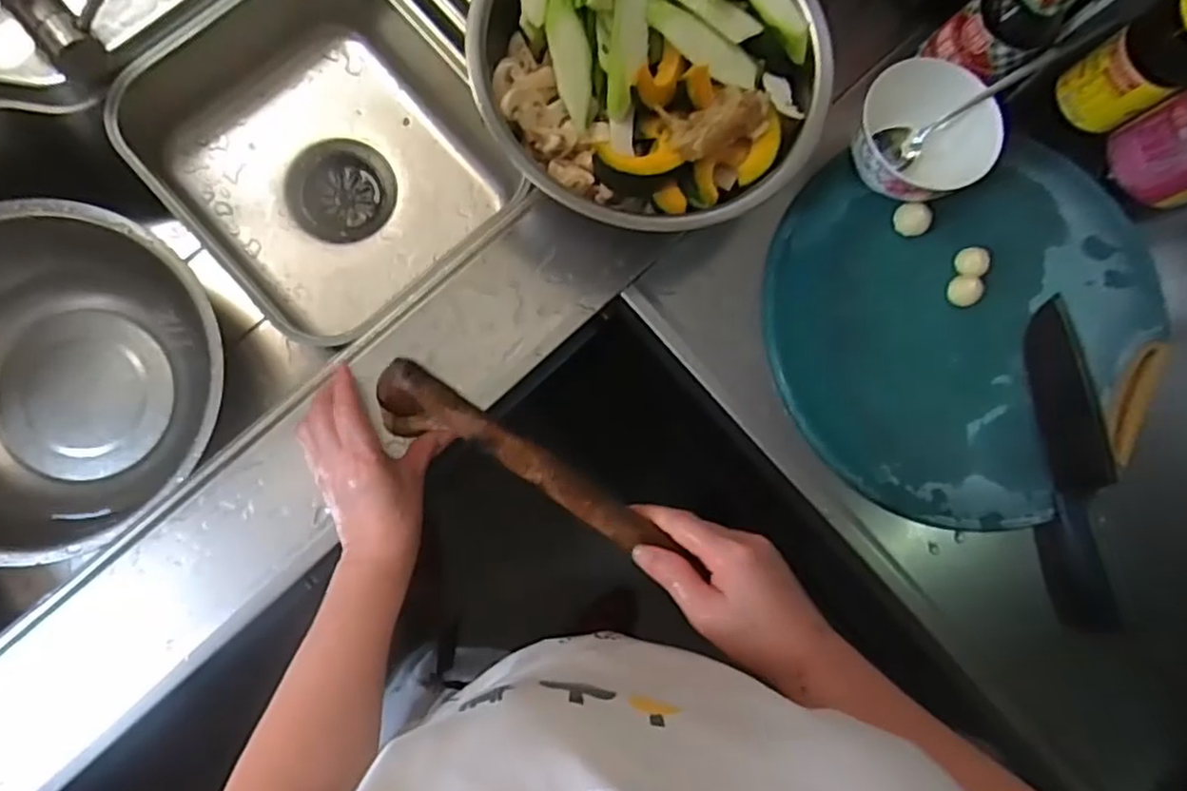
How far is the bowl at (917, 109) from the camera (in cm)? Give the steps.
Edge pixels: (851, 141), (1004, 140)
True size parallel to the image plane ~ 12.8 cm
Apparent size = sqrt((1004 - 851)**2 + (141 - 140)**2) = 153 px
Focal length ~ 690 px
Distance from the camera = focal length * true size / apparent size = 690 * 12.8 / 153 = 57.7 cm
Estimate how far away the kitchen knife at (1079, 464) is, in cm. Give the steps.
Edge pixels: (1058, 297), (1077, 630)
True size parallel to the image plane ~ 28.2 cm
Apparent size = sqrt((1077 - 1058)**2 + (630 - 297)**2) = 334 px
Distance from the camera = focal length * true size / apparent size = 690 * 28.2 / 334 = 58.3 cm
